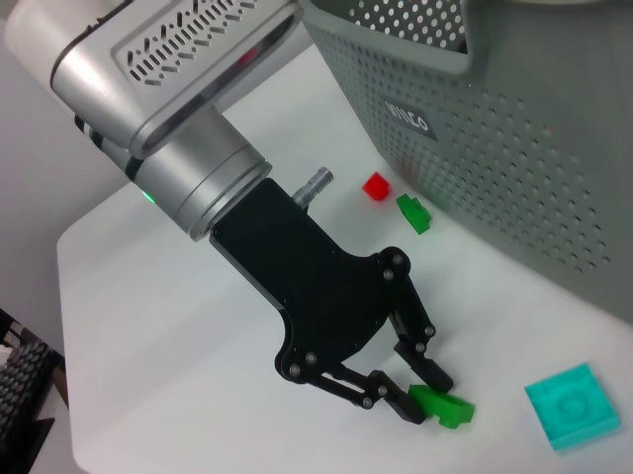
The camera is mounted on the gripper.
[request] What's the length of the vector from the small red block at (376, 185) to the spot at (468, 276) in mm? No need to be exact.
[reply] 126 mm.
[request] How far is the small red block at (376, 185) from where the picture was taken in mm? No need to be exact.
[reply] 473 mm.
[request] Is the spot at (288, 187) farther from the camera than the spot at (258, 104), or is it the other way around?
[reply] The spot at (258, 104).
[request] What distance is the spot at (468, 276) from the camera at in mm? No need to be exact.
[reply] 377 mm.
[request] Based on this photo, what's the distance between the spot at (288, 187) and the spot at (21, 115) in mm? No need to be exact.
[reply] 365 mm.
